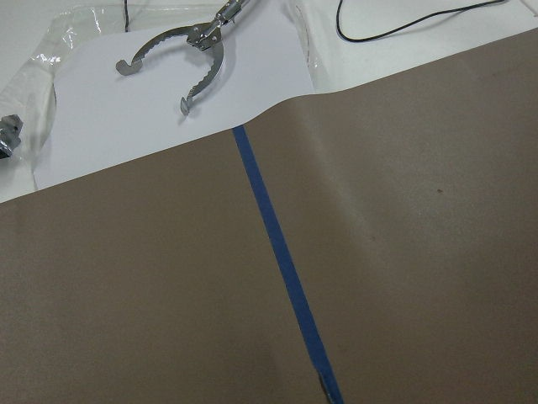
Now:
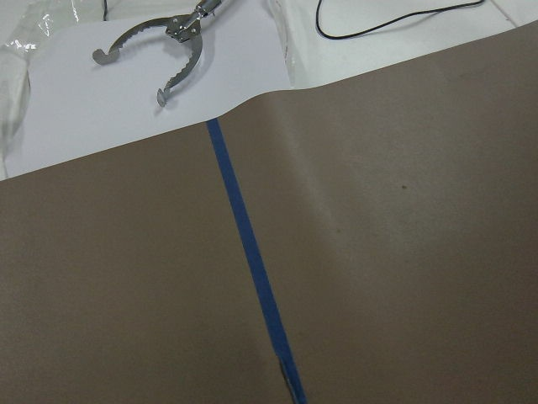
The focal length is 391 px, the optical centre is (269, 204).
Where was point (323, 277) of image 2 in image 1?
[359, 285]
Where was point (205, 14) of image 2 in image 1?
[225, 22]
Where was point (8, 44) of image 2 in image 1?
[34, 57]
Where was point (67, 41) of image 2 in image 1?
[90, 53]
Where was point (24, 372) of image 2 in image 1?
[59, 385]
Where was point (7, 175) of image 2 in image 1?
[36, 187]
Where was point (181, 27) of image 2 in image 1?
[202, 35]
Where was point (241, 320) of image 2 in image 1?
[276, 331]
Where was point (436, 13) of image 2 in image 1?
[460, 12]
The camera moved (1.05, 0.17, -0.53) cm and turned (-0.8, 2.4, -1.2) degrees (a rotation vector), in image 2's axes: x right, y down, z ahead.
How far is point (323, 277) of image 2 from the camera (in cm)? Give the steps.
Same point in image 1: (359, 285)
Lens distortion: small
With the camera's turn undone = (359, 285) rotated by (0.8, -2.4, 1.2) degrees = (340, 280)
Parallax in x = 340 - 323 = 17 px
Pixels from centre = 340 - 269 = 71 px
Depth = (focal length * move right - pixels from centre * move ahead) / parallax = (391 * 1.05 - 71 * (-0.53)) / 17 = (410.55 - (-37.63)) / 17 = 448.18 / 17 = 26.4 cm
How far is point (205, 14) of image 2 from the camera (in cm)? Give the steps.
Same point in image 1: (225, 22)
Lens distortion: small
With the camera's turn undone = (225, 22) rotated by (0.8, -2.4, 1.2) degrees = (212, 13)
Parallax in x = 212 - 205 = 7 px, too small to triangulate
Depth by eye ≈ 52.3 cm
